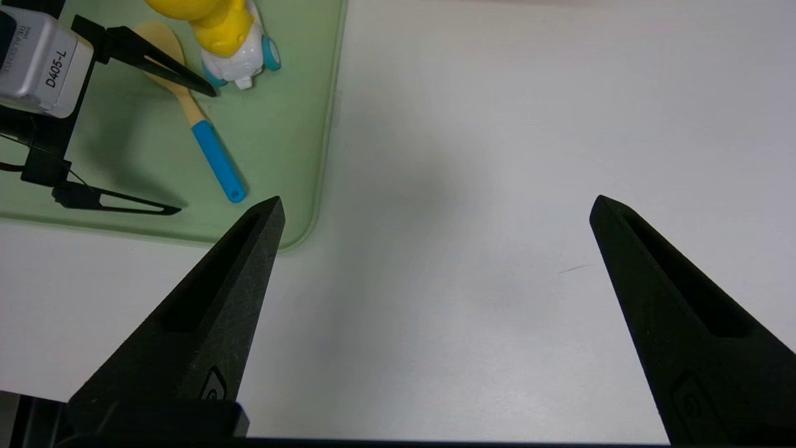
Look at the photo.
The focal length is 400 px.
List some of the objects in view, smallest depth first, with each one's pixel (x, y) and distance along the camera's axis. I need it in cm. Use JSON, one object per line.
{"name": "yellow toy", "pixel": [234, 45], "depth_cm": 29.4}
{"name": "wooden spoon blue handle", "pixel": [204, 134], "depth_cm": 31.8}
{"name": "green tray", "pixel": [131, 135], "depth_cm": 34.2}

